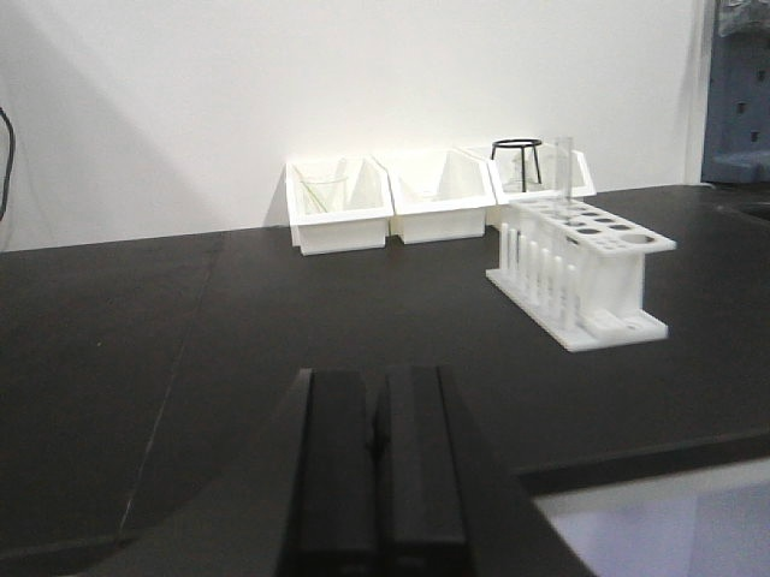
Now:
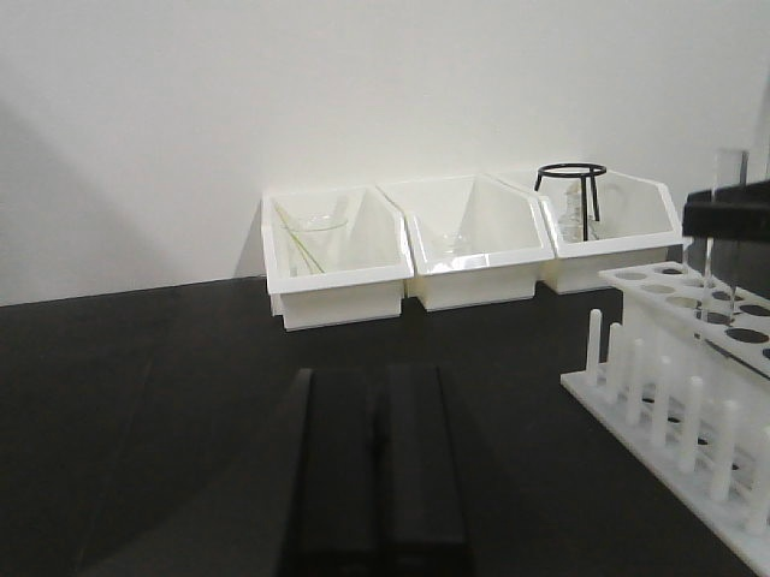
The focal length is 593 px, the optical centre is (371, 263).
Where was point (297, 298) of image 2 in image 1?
[310, 230]
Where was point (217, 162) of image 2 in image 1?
[251, 136]
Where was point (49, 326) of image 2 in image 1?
[130, 254]
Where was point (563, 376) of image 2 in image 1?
[487, 271]
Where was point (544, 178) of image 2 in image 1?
[497, 149]
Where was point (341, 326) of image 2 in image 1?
[341, 252]
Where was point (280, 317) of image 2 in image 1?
[298, 247]
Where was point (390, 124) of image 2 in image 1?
[382, 108]
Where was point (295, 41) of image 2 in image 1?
[310, 45]
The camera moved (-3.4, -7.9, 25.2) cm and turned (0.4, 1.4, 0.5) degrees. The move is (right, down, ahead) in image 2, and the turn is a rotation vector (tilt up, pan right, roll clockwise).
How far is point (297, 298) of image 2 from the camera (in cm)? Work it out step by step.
Same point in image 1: (310, 230)
Lens distortion: small
Corrected for the turn = (310, 230) rotated by (-0.4, -1.4, -0.5) degrees = (295, 235)
Disparity in y = 235 - 298 = -63 px
Pixels from centre = 235 - 263 = -28 px
Depth = (focal length × move down - pixels from centre × move ahead) / disparity = (593 × (-7.9) - (-28) × 25.2) / (-63) = (-4684.7 - (-705.6)) / (-63) = -3979.1 / (-63) = 63.2 cm
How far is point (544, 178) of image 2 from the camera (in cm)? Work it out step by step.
Same point in image 1: (497, 149)
Lens distortion: small
Corrected for the turn = (497, 149) rotated by (-0.4, -1.4, -0.5) degrees = (481, 153)
Disparity in x = 481 - 544 = -63 px
Pixels from centre = 481 - 371 = 110 px
Depth = (focal length × move right - pixels from centre × move ahead) / disparity = (593 × (-3.4) - 110 × 25.2) / (-63) = (-2016.2 - 2772) / (-63) = -4788.2 / (-63) = 76.0 cm
